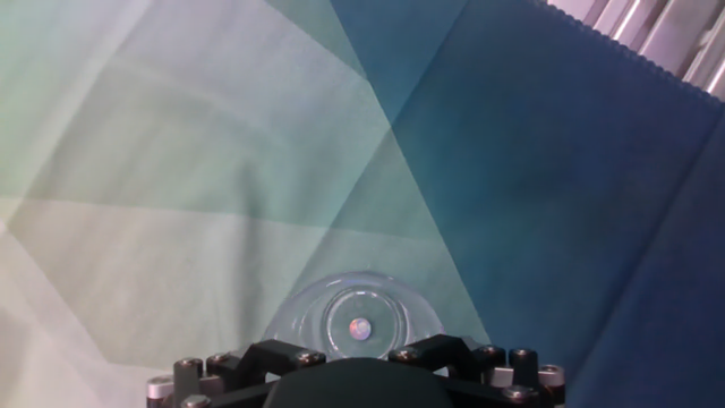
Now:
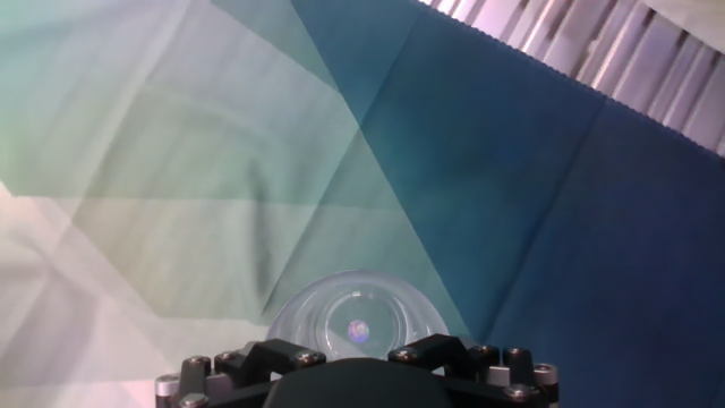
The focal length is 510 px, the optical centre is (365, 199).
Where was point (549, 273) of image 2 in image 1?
[639, 341]
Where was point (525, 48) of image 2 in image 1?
[616, 36]
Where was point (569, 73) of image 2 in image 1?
[675, 71]
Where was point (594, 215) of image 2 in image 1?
[703, 266]
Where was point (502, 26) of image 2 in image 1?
[586, 7]
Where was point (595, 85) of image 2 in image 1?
[710, 89]
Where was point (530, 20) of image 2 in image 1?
[624, 2]
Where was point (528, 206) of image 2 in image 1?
[613, 248]
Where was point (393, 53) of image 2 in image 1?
[441, 33]
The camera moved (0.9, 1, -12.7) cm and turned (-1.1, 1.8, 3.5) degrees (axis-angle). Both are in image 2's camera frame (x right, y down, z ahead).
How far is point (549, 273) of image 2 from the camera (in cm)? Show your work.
In image 1: (639, 341)
Lens distortion: small
Corrected for the turn = (639, 341) rotated by (1.1, -1.8, -3.5) degrees = (625, 312)
Parallax in x = 625 - 549 = 76 px
Pixels from centre = 625 - 365 = 260 px
Depth = (focal length · move right - pixels from centre · move ahead) / parallax = (510 · 0.9 - 260 · (-12.7)) / 76 = (459 - (-3302)) / 76 = 3761 / 76 = 49.5 cm
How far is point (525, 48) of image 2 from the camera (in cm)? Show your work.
In image 1: (616, 36)
Lens distortion: small
Corrected for the turn = (616, 36) rotated by (1.1, -1.8, -3.5) degrees = (587, 13)
Parallax in x = 587 - 525 = 62 px
Pixels from centre = 587 - 365 = 222 px
Depth = (focal length · move right - pixels from centre · move ahead) / parallax = (510 · 0.9 - 222 · (-12.7)) / 62 = (459 - (-2819.4)) / 62 = 3278.4 / 62 = 52.9 cm
